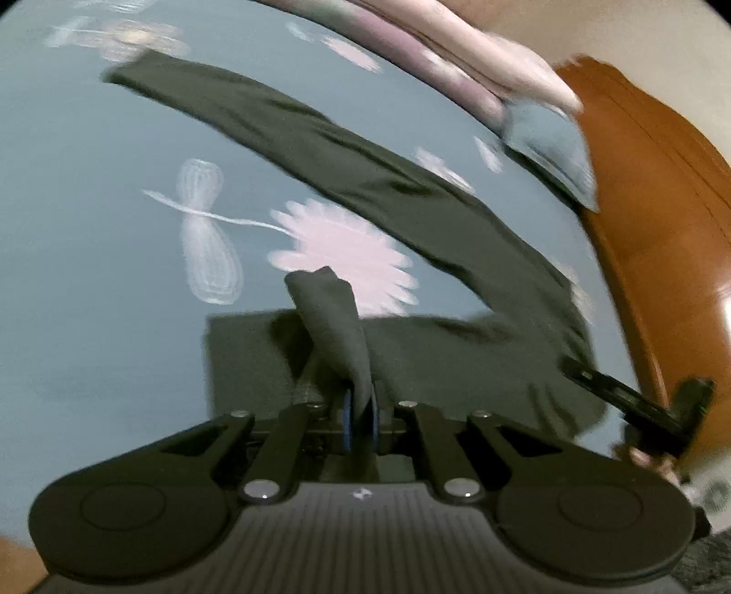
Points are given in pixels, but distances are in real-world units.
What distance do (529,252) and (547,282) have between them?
61 mm

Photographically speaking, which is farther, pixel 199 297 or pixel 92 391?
pixel 199 297

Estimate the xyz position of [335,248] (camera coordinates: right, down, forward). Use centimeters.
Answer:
(-2.4, -5.3, 30.0)

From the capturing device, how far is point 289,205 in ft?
0.958

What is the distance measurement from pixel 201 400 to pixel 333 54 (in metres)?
0.669

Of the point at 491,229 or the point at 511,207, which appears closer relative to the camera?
the point at 491,229

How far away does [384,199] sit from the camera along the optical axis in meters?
0.371

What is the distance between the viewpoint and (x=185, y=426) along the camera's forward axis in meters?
0.172

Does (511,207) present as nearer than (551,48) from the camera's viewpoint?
Yes

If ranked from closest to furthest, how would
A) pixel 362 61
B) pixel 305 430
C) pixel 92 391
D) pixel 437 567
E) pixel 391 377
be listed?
pixel 437 567 < pixel 305 430 < pixel 92 391 < pixel 391 377 < pixel 362 61

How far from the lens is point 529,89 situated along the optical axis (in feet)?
2.513

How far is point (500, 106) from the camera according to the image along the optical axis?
2.686 ft

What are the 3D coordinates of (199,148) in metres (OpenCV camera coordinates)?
(-0.149, -0.146, 0.262)

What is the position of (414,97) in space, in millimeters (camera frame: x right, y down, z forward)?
(116, -457, 633)

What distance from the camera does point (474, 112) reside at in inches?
32.07

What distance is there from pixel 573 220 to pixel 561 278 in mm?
519

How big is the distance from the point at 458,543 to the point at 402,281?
0.291 m

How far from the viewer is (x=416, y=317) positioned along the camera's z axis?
30.8cm

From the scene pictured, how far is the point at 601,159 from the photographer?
36.03 inches

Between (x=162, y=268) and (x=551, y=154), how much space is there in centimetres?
99.0

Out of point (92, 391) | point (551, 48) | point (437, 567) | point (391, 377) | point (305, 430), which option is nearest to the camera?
point (437, 567)

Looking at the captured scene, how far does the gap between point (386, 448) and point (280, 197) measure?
0.829ft

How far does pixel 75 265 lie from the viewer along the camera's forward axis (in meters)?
0.165
